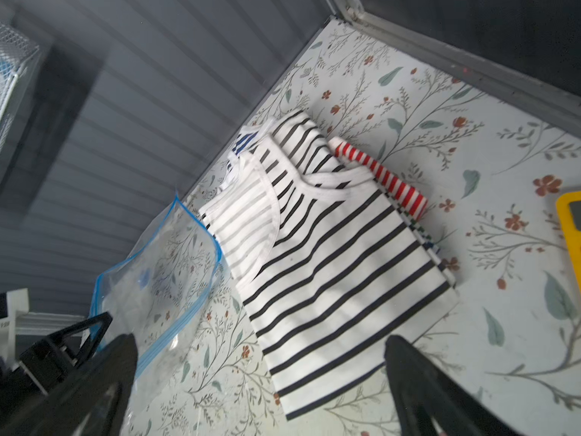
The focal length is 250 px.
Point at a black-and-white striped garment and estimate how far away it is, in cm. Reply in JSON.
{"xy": [349, 283], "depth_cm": 23.4}
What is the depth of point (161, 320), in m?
0.543
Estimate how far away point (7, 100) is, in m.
0.338
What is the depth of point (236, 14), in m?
0.470
